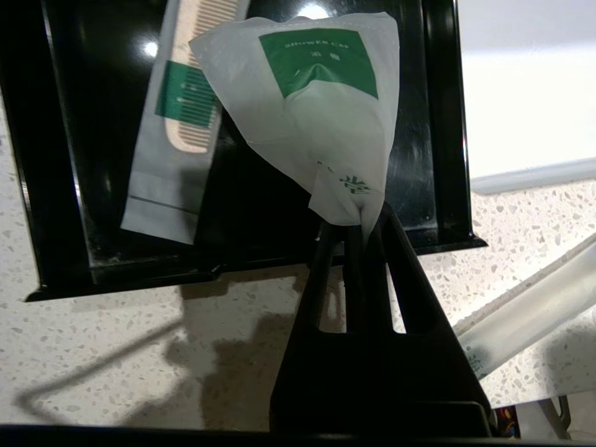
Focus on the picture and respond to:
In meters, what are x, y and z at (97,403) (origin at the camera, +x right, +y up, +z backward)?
(-0.116, -0.104, -0.237)

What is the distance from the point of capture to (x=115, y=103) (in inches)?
8.62

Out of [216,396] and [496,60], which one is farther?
[496,60]

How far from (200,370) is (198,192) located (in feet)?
0.343

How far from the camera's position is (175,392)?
237mm

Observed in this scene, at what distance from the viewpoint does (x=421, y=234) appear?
0.220 m

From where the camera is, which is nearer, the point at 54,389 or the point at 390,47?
the point at 390,47

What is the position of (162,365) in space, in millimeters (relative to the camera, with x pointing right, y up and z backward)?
(-78, -83, -237)

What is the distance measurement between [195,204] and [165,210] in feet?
0.053

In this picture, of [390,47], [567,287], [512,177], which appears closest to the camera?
[390,47]

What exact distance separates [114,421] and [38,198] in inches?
5.24

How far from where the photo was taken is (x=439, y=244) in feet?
0.677

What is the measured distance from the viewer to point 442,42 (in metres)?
0.198

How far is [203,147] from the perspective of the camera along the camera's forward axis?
21.7cm

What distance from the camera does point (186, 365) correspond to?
23.7 cm

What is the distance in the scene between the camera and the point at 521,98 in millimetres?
359

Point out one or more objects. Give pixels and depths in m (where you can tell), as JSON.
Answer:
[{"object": "comb packet", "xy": [177, 124], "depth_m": 0.215}, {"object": "white shower cap packet", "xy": [313, 117]}, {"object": "open black box", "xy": [83, 185], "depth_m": 0.222}]

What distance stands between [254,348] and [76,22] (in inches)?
7.88
